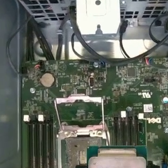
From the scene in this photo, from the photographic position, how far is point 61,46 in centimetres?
33.6

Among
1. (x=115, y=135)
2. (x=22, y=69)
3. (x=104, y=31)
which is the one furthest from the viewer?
(x=22, y=69)

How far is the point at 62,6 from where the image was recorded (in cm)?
28.6

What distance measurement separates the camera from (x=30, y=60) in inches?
12.70

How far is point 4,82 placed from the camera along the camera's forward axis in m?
0.28

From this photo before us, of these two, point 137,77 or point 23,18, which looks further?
point 23,18

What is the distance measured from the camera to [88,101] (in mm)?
307

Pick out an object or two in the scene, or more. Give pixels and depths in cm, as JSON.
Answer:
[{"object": "cpu cover", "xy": [79, 101], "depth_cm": 30.8}, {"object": "green board", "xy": [159, 83], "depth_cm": 29.8}]

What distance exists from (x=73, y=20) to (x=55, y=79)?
99 mm

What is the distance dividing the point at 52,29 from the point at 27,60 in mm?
66

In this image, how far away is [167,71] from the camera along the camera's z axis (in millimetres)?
299

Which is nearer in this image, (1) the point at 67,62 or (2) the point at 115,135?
(2) the point at 115,135

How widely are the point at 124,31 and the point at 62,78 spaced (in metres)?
0.12

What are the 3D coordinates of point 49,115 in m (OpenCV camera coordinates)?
(-0.050, 0.045, 0.310)

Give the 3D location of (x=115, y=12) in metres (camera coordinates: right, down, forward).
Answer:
(0.036, -0.079, 0.232)

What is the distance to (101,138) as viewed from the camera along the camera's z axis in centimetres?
29.5

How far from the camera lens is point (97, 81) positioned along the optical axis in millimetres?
308

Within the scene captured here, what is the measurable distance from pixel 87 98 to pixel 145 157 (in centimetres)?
16.4
